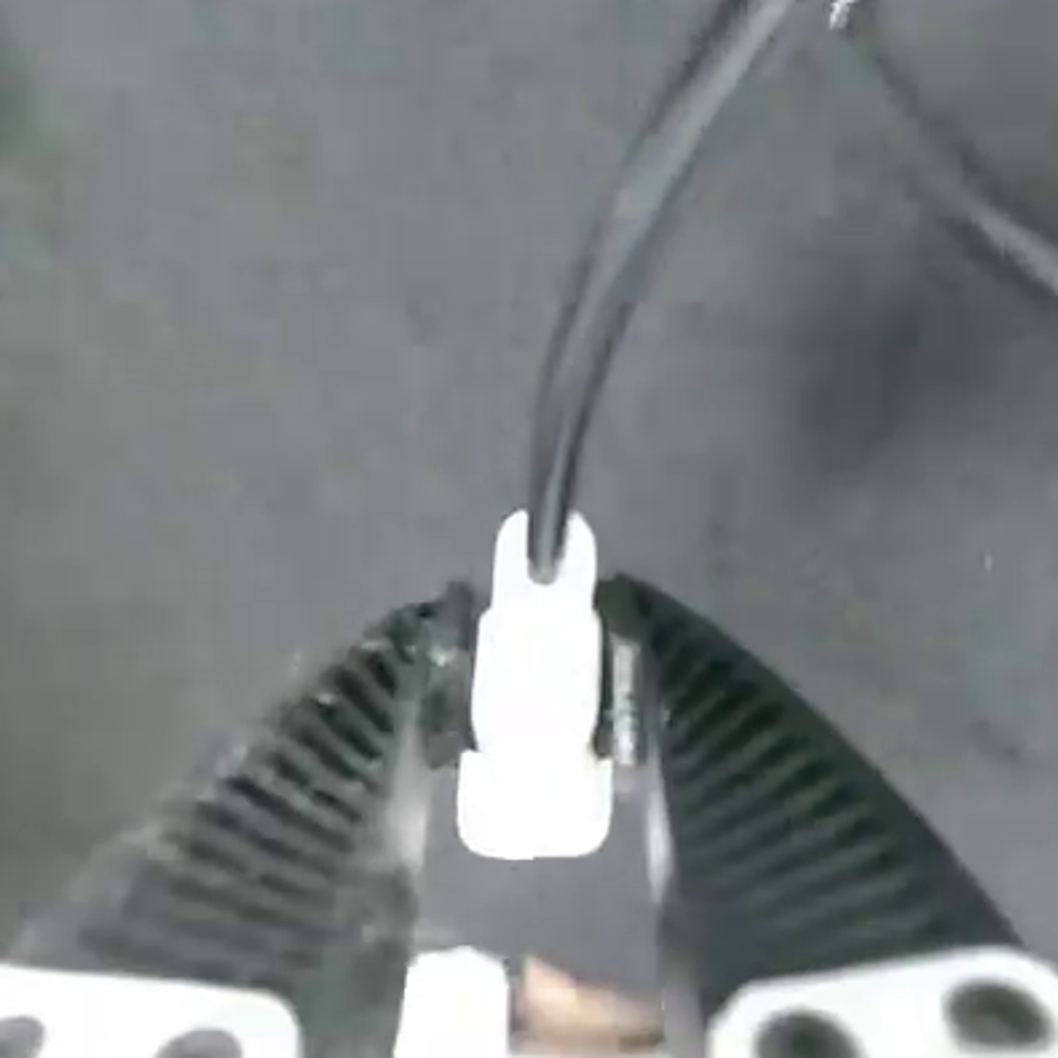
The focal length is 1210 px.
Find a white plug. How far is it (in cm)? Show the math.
Location: (531, 780)
Edge pixels: (472, 685), (601, 685)
Apparent size = 601 - 472 = 129 px
Physical size ≈ 1.3 cm
Depth = focal length * physical size / apparent size = 1210 * 1.3 / 129 = 12.2 cm
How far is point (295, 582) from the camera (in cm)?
19.7
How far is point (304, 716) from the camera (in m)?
0.107
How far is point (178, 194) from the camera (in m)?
0.159
